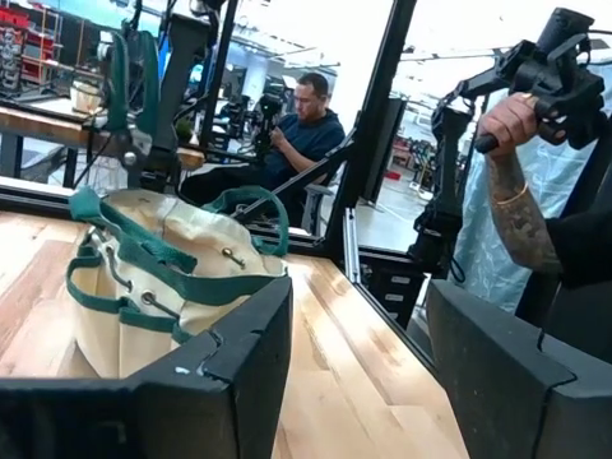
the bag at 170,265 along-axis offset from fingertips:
13.4 cm
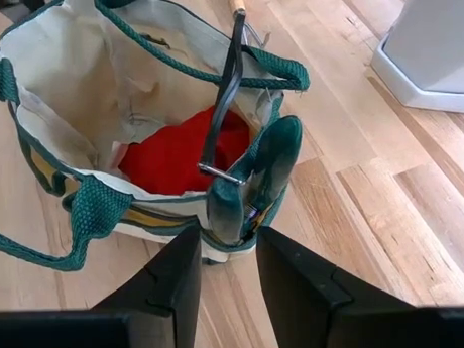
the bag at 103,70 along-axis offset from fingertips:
19.0 cm
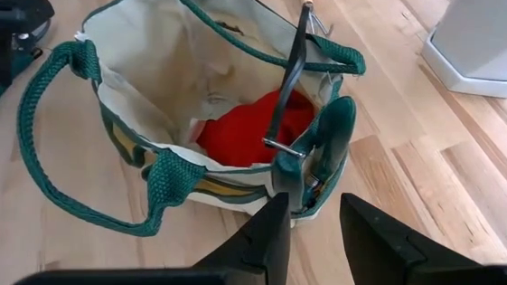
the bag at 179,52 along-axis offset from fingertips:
18.2 cm
